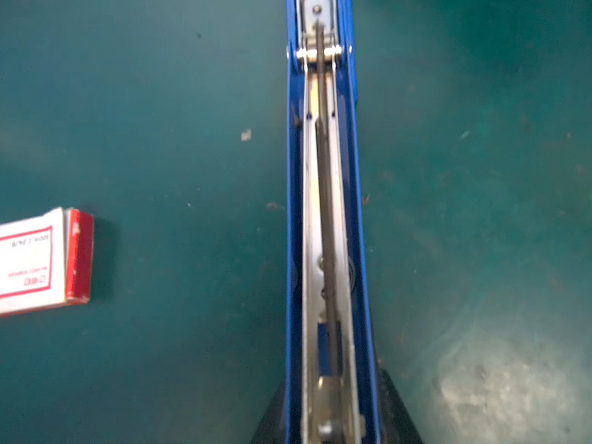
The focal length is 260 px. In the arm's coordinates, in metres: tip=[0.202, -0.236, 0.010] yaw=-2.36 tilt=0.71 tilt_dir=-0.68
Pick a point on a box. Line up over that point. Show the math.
Box: at (31, 256)
Spot straight below the gripper: (329, 376)
Gap right in the image ≈ -0.125 m
Gap up in the image ≈ 0.045 m
Image right, in the arm's axes = (cos(yaw), sin(yaw)) = (cos(-2.36), sin(-2.36)) = (-0.710, -0.704)
Image up, in the arm's axes = (-sin(yaw), cos(yaw)) = (0.704, -0.710)
Move = gap right × image right + gap up × image up = -0.125 × (-0.710, -0.704) + 0.045 × (0.704, -0.710) = (0.120, 0.056) m
New position = tip + move = (0.202, -0.236) + (0.120, 0.056) = (0.322, -0.180) m
Length of the move = √(0.120² + 0.056²) = 0.132 m
Lined up before moving (within 0.02 m)? 0.132 ≥ 0.02, so no
